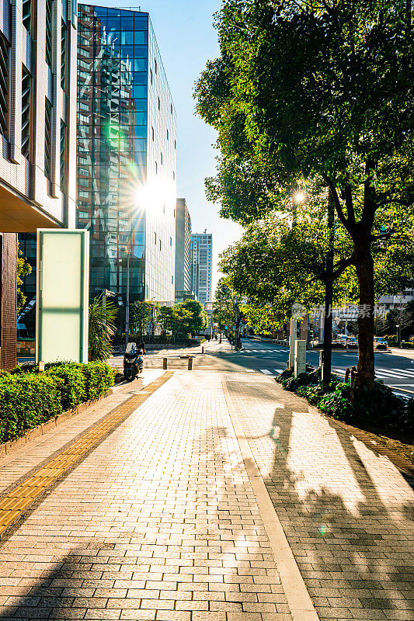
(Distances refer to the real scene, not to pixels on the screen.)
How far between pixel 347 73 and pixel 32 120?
862 cm

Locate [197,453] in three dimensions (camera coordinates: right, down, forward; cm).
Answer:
(-16, 252, 675)

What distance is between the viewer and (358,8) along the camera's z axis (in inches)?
287

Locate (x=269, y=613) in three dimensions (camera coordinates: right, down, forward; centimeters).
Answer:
(47, 229, 290)

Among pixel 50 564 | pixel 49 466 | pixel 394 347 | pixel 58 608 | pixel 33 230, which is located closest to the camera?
pixel 58 608

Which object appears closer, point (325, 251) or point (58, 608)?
point (58, 608)

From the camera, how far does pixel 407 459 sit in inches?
263

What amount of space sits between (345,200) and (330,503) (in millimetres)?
8628

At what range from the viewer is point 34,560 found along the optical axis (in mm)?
3494

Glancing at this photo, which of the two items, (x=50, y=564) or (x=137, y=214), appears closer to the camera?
(x=50, y=564)

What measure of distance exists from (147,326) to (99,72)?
30743 mm

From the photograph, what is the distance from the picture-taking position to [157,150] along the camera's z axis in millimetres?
54094

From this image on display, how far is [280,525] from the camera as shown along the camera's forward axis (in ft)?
13.9

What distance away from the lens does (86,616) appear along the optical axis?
2822 millimetres

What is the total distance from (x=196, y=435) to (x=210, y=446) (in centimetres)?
79

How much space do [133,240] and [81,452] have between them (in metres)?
40.9

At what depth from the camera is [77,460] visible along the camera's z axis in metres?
6.15

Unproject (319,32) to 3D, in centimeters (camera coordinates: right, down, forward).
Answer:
(218, -538, 745)

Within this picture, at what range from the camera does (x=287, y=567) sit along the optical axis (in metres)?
3.45

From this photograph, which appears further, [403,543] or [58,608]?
[403,543]

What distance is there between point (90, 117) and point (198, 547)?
50.8 meters

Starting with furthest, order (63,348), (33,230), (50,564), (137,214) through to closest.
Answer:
(137,214) > (33,230) > (63,348) > (50,564)

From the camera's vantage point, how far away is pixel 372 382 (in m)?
9.83
